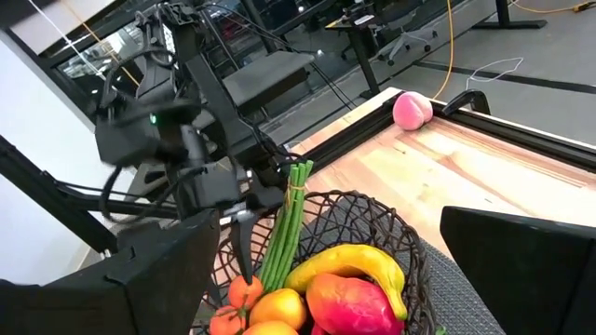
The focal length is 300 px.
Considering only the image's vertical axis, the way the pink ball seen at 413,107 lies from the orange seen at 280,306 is up.
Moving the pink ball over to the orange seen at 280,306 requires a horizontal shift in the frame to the left.
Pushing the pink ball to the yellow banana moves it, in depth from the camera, closer
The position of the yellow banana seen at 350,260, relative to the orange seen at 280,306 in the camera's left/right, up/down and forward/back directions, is 3.3 inches right, 2.2 inches up and 0.1 inches back.
